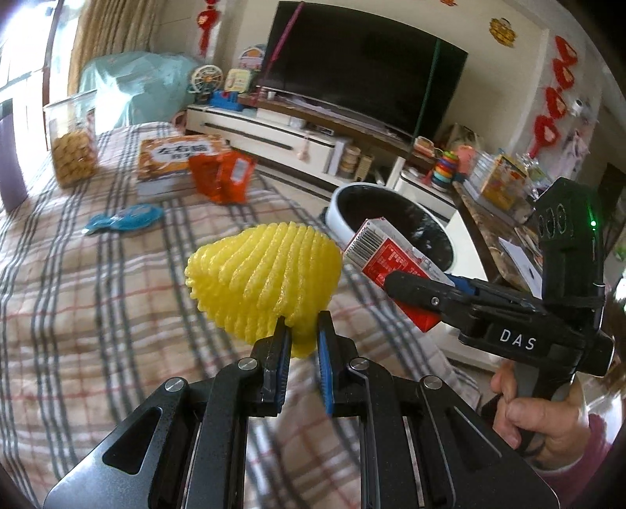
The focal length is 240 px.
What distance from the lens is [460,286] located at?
6.37 inches

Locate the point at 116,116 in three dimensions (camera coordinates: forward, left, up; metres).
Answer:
(1.046, 1.234, 0.949)

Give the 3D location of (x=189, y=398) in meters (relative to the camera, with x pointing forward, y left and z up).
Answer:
(0.064, 0.037, -0.046)

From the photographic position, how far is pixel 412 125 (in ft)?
3.746

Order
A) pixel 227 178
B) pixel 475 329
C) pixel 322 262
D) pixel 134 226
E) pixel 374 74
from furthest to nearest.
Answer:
pixel 374 74 > pixel 227 178 > pixel 134 226 > pixel 322 262 > pixel 475 329

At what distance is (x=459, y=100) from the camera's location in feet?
3.431

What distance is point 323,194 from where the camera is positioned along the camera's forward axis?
55.53 inches

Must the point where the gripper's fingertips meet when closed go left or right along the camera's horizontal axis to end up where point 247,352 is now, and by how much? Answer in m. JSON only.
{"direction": "left", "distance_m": 0.040}

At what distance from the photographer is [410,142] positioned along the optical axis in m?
1.233

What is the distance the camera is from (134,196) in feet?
0.858

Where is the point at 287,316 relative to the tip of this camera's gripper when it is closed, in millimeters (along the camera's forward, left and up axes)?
(-26, 6, 9)

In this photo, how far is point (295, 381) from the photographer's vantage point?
154 mm

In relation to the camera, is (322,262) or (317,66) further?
(317,66)

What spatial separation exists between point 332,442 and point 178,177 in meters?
0.326

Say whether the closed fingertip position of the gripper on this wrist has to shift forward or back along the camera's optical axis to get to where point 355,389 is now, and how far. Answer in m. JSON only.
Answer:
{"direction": "back", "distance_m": 0.061}

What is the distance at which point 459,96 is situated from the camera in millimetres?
1030

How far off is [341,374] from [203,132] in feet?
6.050

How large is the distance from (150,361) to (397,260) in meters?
0.192

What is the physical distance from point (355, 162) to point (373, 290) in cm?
127.1

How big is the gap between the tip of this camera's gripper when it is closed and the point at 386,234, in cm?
8.4

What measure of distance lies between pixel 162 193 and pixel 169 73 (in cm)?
175.0

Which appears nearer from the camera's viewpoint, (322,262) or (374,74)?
(322,262)

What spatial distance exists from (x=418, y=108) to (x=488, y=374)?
1385mm

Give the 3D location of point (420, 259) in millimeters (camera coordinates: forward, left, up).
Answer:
(164, -89, -1)

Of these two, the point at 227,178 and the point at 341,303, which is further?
the point at 227,178

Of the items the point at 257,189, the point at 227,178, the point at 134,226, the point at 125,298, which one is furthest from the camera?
the point at 257,189

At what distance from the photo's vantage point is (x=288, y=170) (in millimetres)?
1455
